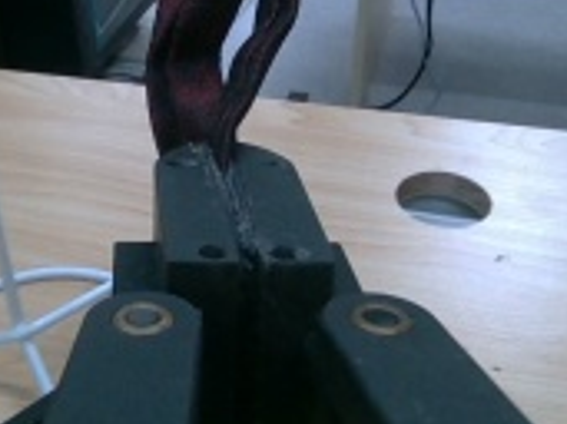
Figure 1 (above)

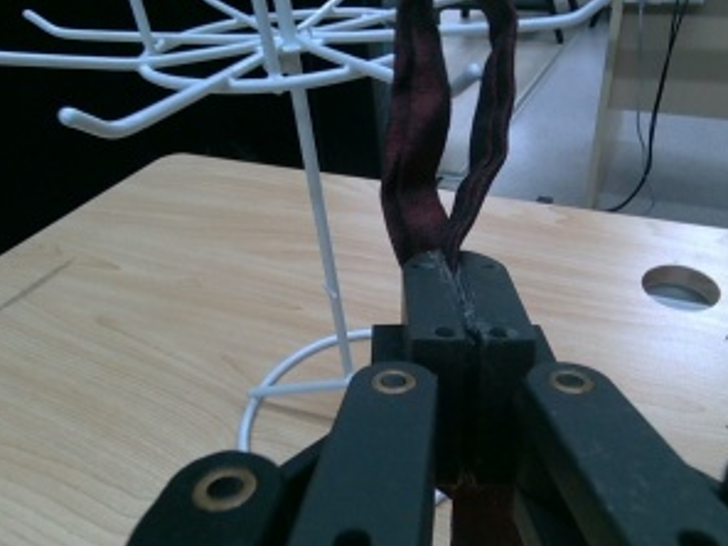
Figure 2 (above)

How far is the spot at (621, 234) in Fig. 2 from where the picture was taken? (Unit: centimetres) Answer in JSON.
{"result_cm": 41.0}

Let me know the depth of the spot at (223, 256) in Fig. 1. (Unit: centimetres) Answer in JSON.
{"result_cm": 8.0}

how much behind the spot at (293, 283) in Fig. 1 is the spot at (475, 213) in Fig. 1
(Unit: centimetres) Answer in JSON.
{"result_cm": 34.1}

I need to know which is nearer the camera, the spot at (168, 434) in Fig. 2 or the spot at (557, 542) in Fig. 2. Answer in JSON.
{"result": "spot at (557, 542) in Fig. 2"}

